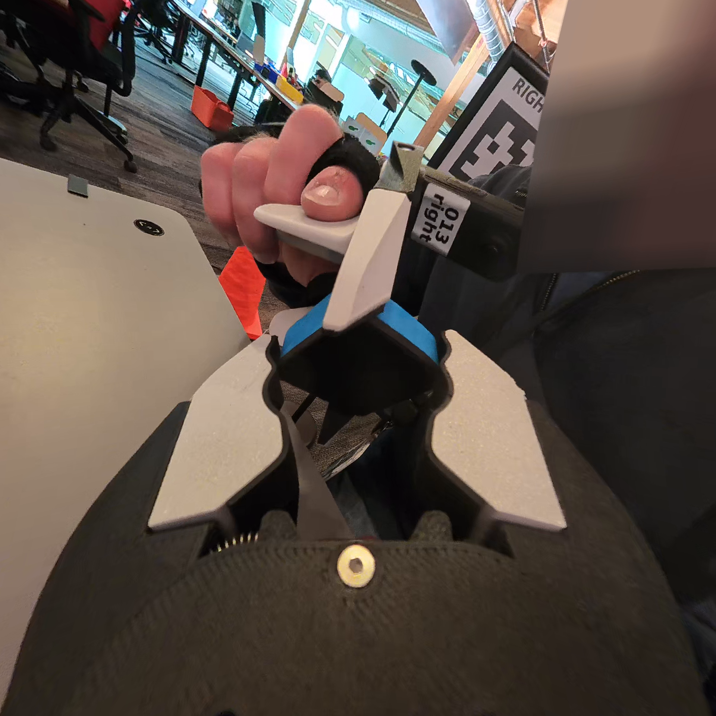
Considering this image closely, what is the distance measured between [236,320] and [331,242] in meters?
0.322

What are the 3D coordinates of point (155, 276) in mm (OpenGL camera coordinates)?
(-243, 98, -360)

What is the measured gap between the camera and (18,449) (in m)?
0.189

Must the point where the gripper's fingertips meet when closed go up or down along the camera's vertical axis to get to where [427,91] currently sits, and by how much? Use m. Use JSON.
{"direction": "up", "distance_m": 3.964}

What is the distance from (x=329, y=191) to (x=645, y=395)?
25.8 centimetres

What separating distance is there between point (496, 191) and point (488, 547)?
1.192 feet

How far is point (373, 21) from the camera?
472.6cm

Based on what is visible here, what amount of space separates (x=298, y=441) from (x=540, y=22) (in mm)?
4538

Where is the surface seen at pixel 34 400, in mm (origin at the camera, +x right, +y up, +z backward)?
(-227, -30, -211)

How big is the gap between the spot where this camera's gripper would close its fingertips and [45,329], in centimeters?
27.8

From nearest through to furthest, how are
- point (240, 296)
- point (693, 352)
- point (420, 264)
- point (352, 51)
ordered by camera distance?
point (693, 352) → point (420, 264) → point (240, 296) → point (352, 51)

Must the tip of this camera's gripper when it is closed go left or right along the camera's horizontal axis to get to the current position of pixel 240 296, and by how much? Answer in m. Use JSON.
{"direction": "left", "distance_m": 0.517}

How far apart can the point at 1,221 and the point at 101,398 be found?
0.227 m

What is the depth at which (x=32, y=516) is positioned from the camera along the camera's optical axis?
0.173m

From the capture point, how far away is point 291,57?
4701mm

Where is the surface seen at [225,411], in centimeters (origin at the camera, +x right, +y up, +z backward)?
(-3.7, -1.5, -8.4)

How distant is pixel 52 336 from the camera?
0.246 metres

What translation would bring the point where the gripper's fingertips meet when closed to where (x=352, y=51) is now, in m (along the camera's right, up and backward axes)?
(-0.088, 4.967, -4.732)

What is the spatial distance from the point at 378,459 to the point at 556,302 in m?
0.255

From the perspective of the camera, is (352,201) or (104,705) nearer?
(104,705)

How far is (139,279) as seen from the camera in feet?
1.127

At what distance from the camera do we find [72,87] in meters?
1.610

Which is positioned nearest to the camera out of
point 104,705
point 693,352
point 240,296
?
point 104,705

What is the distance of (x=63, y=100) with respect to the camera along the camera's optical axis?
62.15 inches

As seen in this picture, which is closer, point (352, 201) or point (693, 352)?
point (352, 201)

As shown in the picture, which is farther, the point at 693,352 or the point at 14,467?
the point at 693,352

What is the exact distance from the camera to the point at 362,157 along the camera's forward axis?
0.137 meters
